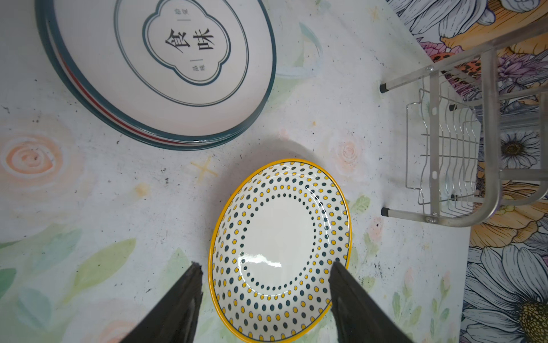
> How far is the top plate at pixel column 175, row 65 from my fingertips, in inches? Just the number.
7.1
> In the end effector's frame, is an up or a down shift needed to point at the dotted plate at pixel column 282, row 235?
down
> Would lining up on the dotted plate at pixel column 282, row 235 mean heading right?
Yep
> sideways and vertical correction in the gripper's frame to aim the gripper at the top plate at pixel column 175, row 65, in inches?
left by 3.2 and up by 3.3
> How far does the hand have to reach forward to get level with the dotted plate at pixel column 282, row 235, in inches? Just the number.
5.3
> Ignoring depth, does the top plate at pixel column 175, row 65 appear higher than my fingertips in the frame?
Yep
